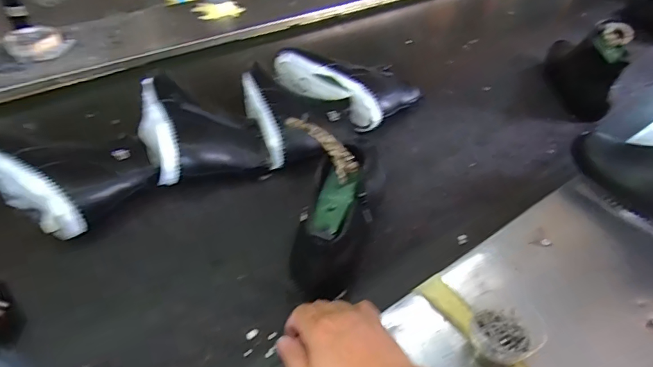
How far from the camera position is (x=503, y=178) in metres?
0.657

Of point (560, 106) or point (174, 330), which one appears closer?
point (174, 330)

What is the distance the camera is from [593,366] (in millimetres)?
441

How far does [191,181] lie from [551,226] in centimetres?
47.8

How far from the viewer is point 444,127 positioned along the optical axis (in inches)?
30.11

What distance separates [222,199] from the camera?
59.1 centimetres

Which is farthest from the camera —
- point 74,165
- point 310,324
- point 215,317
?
point 74,165

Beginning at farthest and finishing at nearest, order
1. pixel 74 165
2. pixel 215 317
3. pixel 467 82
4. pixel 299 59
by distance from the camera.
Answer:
pixel 467 82 → pixel 299 59 → pixel 74 165 → pixel 215 317

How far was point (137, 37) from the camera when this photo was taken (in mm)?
931

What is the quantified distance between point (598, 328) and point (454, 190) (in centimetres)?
24.1

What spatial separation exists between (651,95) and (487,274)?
2.242 ft

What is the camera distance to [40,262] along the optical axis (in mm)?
505

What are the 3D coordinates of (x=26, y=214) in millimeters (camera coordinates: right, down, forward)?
(-387, 40, 572)

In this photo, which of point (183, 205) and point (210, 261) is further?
point (183, 205)

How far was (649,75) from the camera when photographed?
3.087ft

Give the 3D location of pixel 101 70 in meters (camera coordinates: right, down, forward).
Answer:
(-0.415, -0.208, 0.814)

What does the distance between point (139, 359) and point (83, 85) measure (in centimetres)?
55.5

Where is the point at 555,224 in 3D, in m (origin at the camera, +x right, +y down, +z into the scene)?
(0.287, 0.052, 0.555)

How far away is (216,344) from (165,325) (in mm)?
61

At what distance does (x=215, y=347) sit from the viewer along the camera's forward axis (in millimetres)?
461

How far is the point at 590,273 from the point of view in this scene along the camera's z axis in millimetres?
506

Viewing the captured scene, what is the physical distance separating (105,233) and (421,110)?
1.747ft

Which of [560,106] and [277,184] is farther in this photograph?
[560,106]
